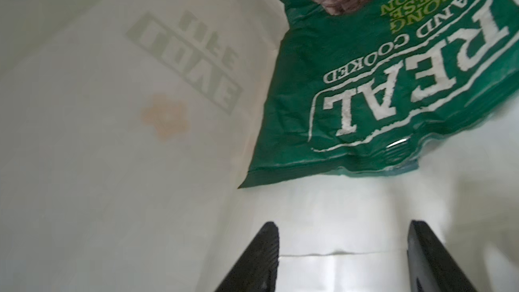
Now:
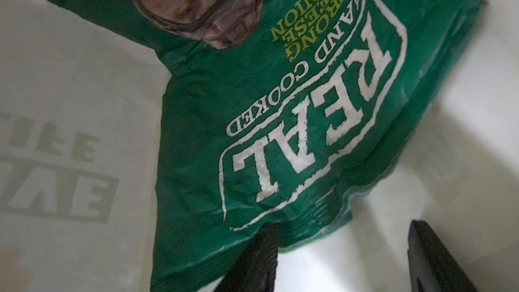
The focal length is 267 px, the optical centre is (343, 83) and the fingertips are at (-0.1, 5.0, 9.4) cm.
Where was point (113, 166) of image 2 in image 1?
[241, 78]
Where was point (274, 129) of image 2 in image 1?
[363, 84]
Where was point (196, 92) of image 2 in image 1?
[306, 44]
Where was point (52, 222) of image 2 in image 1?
[203, 99]
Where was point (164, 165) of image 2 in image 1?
[273, 90]
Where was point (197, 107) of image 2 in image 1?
[305, 54]
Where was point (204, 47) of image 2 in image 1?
[320, 11]
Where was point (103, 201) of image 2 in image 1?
[231, 99]
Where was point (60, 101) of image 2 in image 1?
[222, 20]
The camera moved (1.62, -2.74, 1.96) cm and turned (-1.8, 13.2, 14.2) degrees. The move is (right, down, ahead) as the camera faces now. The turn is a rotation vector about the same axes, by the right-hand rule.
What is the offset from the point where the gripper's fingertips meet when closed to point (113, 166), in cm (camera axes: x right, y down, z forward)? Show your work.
Same point in image 1: (241, 78)
Lens distortion: small, but non-square pixels can throw off triangulation
Estimated depth ≈ 14.4 cm
Right of the camera ≈ -12.4 cm
Down from the camera ≈ 4.1 cm
Offset = (right, down, depth) - fingertips = (-12.4, 4.1, 14.4) - (-0.1, 5.0, 9.4) = (-12.3, -0.9, 5.0) cm
Between the fingers? no
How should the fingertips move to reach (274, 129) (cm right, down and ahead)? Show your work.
Same point in image 1: (363, 84)
Lens distortion: small
Corrected for the turn = (363, 84) rotated by (1.8, -13.2, -14.2) degrees = (300, 78)
Disparity in y = 78 - 129 = -51 px
Pixels from centre = 78 - 83 = -5 px
Depth = (focal length × move down - pixels from centre × move ahead) / disparity = (267 × (-2.74) - (-5) × 1.96) / (-51) = (-731.58 - (-9.8)) / (-51) = -721.78 / (-51) = 14.2 cm
Right of the camera = (x - centre x) × depth / focal length = (274 - 343) × 14.2 / 267 = -3.7 cm
Down from the camera = (y - centre y) × depth / focal length = (129 - 83) × 14.2 / 267 = 2.4 cm
Offset = (right, down, depth) - fingertips = (-3.7, 2.4, 14.2) - (-0.1, 5.0, 9.4) = (-3.6, -2.6, 4.8) cm
Between the fingers? no
